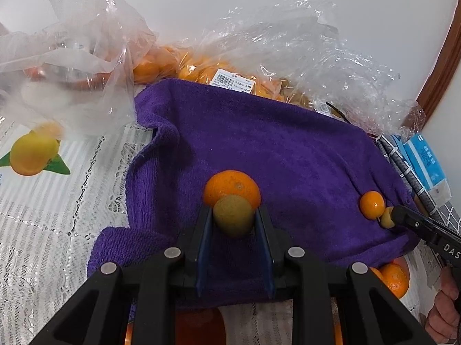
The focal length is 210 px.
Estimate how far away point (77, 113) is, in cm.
17.9
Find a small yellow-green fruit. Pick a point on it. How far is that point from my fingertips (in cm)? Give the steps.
Where the fingertips would meet: at (232, 213), depth: about 13.1 cm
Small yellow-green fruit: at (233, 212), depth: about 11.1 cm
Forward = object depth - fingertip depth = 11.1 - 13.1 = -2.0 cm
Right of the fingertips: about 0.0 cm
Down from the fingertips: about -0.6 cm
Distance = sqrt(forward^2 + right^2 + down^2) = sqrt((-2.0)^2 + 0.0^2 + (-0.6)^2) = 2.1 cm
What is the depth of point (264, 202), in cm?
18.0
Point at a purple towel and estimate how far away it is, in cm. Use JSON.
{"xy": [312, 164], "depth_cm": 24.8}
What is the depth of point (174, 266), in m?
0.07
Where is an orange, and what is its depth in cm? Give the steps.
Location: (229, 181)
Edge pixels: (204, 187), (259, 191)
Size in pixels = sqrt((259 - 204)^2 + (191 - 187)^2) = 55 px
True size: about 3.9 cm
Distance = focal length * true size / size in pixels = 210 * 3.9 / 55 = 14.9 cm
